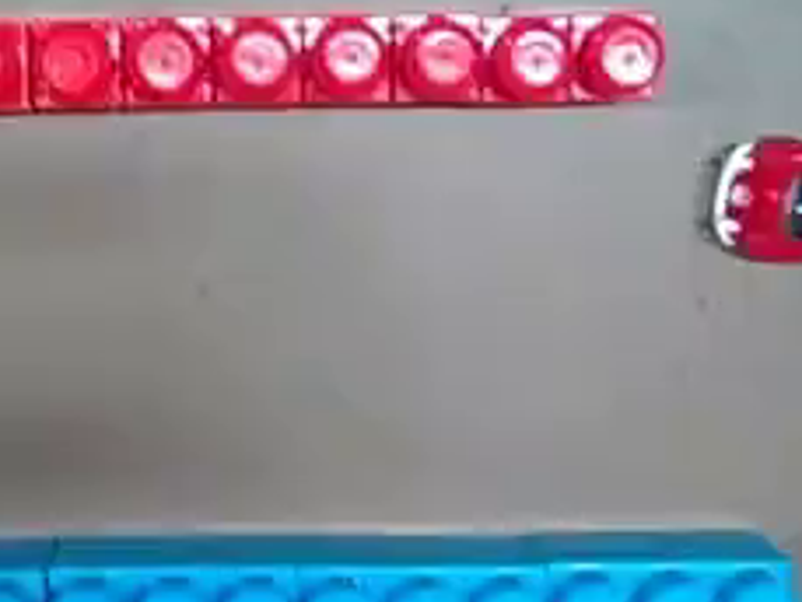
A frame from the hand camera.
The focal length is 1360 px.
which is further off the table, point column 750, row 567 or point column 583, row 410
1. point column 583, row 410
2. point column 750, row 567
2. point column 750, row 567
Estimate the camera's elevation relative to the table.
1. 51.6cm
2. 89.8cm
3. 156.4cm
1. 51.6cm
